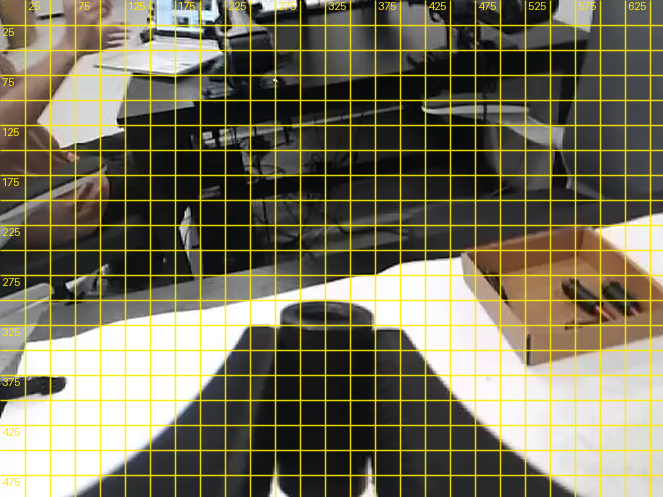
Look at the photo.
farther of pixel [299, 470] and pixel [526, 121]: pixel [526, 121]
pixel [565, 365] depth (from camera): 606 millimetres
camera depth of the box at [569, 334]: 595 millimetres
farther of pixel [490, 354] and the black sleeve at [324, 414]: pixel [490, 354]
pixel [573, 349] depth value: 609 millimetres
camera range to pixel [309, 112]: 1468 millimetres
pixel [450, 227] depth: 1418 millimetres
